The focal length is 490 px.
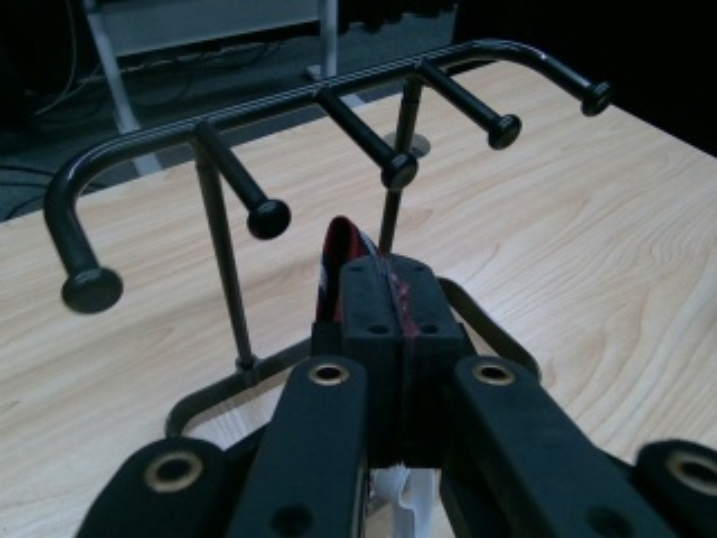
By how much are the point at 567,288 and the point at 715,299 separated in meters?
0.108

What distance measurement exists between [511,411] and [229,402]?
24.3 centimetres

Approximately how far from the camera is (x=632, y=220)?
0.423m

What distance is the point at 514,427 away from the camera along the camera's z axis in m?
0.062

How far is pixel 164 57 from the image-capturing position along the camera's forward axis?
1855 millimetres

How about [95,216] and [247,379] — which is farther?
[95,216]

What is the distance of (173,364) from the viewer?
306mm

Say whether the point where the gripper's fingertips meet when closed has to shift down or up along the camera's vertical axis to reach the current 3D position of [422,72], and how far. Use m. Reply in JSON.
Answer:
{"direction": "up", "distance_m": 0.082}

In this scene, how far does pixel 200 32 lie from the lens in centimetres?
147.2

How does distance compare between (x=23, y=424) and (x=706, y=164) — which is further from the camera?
(x=706, y=164)

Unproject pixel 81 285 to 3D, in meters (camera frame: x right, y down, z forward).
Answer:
(-0.064, 0.004, 0.108)

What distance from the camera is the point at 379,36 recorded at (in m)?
2.154

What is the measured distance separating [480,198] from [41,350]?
358 mm

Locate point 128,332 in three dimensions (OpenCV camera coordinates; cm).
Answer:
(-15.5, 4.3, 31.9)

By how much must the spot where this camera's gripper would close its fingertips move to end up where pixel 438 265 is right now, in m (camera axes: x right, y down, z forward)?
(0.057, -0.010, 0.263)

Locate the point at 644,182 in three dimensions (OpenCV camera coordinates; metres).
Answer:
(0.264, -0.080, 0.461)

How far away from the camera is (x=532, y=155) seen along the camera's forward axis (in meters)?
0.481

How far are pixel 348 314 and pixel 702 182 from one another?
50.3 cm

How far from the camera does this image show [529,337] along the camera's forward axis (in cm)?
33.6

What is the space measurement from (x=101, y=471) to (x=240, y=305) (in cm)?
12.9

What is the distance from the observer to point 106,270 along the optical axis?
0.111 m

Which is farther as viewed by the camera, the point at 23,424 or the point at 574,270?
the point at 574,270

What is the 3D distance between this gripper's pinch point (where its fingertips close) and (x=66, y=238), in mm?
78

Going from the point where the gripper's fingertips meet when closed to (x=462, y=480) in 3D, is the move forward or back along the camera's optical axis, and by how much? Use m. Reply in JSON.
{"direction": "back", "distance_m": 0.041}

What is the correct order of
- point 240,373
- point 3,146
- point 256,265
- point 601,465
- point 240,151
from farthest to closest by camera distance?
point 3,146
point 240,151
point 256,265
point 240,373
point 601,465

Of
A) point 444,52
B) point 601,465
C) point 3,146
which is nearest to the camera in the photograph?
point 601,465

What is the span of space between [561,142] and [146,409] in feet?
1.469
